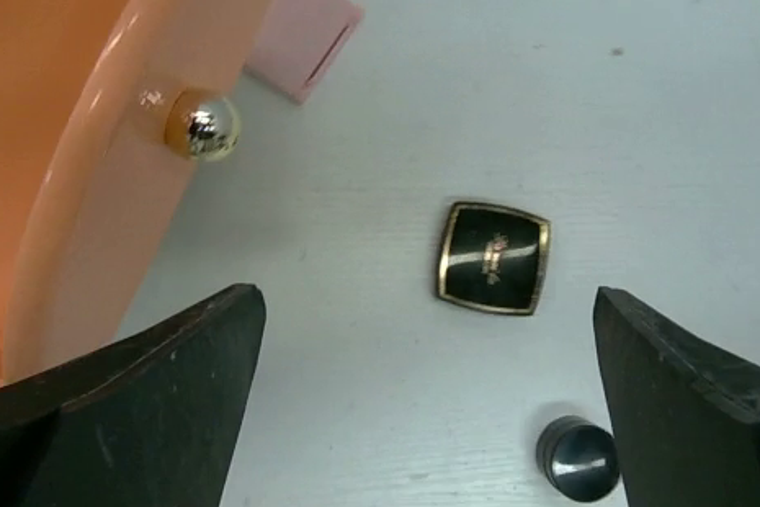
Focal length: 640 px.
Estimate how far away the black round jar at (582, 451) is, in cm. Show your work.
Real size: about 4.5 cm
Opposite edges: (562, 493), (596, 424)
Size in the image = sqrt((596 - 562)^2 + (493 - 424)^2) = 77 px
Depth = focal length * real size / size in the image = 640 * 4.5 / 77 = 37.4 cm
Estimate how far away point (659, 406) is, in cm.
10.3
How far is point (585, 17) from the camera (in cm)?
45.0
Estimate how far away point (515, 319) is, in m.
0.418
